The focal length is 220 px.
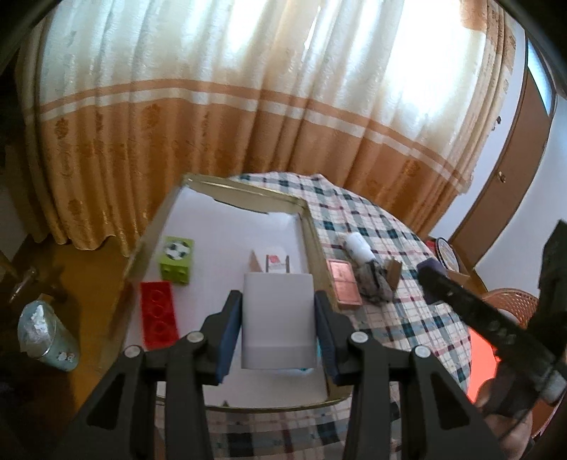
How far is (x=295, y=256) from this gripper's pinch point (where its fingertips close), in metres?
0.167

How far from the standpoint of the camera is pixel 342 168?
61.7cm

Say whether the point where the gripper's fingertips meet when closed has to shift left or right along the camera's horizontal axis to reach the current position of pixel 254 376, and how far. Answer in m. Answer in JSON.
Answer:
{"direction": "left", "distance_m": 0.020}

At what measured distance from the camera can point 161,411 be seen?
12.0 cm

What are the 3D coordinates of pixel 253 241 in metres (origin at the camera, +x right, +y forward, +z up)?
(-0.032, 0.297, 0.001)

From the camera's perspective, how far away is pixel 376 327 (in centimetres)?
25.5

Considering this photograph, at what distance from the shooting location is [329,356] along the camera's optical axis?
0.075 meters

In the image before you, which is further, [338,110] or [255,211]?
[338,110]

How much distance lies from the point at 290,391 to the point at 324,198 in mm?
374

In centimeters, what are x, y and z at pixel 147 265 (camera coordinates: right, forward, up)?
(-14.4, 21.1, -2.7)

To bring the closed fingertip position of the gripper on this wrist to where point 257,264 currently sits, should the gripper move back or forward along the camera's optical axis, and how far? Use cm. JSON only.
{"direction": "forward", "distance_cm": 11.2}

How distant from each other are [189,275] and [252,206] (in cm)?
17.1

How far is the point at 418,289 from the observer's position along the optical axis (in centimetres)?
32.6

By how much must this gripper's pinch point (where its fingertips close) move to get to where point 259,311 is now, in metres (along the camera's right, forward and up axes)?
(-0.009, -0.025, 0.000)

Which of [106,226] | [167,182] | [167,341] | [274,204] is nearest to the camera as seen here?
[167,341]

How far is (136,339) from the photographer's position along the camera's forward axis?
151 millimetres

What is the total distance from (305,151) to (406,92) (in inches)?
17.48

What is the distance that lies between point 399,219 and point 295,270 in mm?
776

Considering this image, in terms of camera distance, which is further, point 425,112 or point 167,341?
point 425,112

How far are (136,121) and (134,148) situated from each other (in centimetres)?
8.7

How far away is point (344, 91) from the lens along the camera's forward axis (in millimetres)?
480

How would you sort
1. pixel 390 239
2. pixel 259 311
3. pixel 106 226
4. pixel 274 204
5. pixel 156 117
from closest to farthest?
pixel 259 311
pixel 274 204
pixel 390 239
pixel 156 117
pixel 106 226

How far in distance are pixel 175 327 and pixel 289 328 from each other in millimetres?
109

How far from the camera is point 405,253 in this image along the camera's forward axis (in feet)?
1.288

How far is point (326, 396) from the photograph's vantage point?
16.5cm

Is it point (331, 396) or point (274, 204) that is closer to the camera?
point (331, 396)

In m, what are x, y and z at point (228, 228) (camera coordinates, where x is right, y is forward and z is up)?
(-0.069, 0.298, 0.020)
